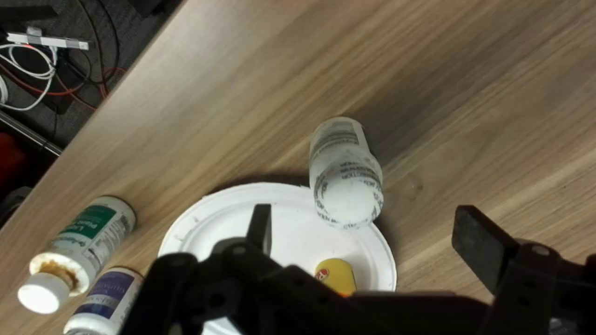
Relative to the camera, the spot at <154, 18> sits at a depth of 1231mm.
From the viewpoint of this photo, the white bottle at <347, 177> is 188mm away.
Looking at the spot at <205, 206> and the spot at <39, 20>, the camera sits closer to the spot at <205, 206>.
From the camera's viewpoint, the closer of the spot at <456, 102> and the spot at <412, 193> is the spot at <456, 102>.
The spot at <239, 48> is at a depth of 237mm.
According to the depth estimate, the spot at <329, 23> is 227mm from the camera.
